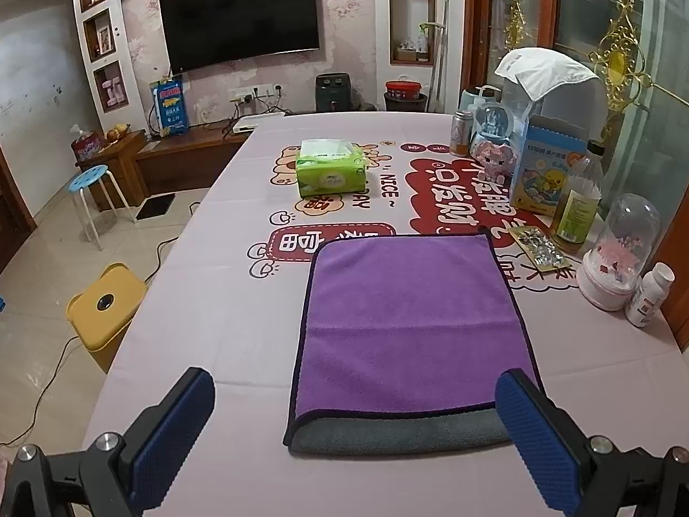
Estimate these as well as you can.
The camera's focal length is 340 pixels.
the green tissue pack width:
135 mm
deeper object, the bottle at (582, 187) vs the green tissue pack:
The green tissue pack
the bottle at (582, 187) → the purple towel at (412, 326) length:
361 mm
